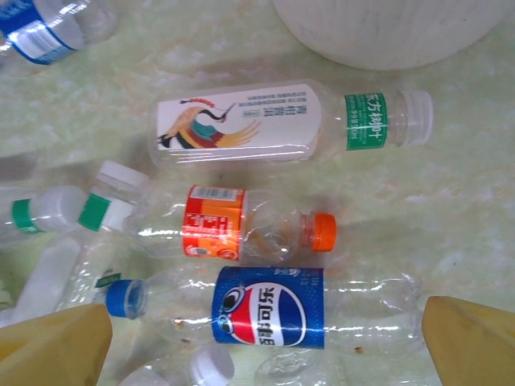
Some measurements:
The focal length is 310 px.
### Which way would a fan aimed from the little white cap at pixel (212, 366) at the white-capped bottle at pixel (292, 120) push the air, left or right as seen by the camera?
right

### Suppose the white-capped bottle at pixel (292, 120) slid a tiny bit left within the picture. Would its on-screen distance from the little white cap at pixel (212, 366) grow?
no

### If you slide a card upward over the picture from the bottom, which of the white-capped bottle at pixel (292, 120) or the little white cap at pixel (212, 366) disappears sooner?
the little white cap

